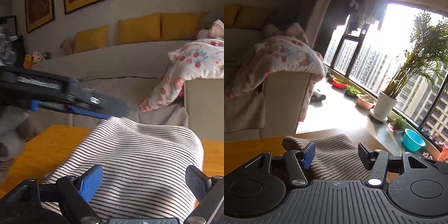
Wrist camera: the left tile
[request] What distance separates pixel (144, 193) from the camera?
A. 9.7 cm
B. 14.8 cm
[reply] B.
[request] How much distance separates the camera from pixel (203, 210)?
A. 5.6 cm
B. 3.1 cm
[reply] A.
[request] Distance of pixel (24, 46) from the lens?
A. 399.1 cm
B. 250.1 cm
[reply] B.
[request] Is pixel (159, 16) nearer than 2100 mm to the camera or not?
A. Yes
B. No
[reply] A.
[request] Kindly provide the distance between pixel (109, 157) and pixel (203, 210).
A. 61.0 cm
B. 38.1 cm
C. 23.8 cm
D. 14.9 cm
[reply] D.
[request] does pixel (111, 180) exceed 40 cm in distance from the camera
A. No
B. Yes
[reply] A.
